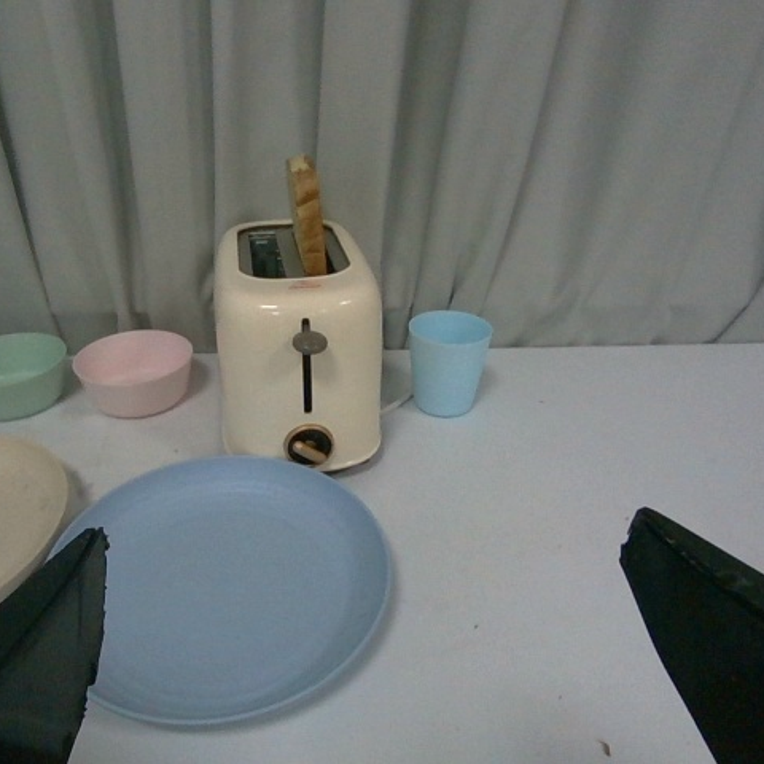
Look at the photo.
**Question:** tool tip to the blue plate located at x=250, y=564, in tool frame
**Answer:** left: 3.5 cm, down: 25.4 cm, forward: 24.3 cm

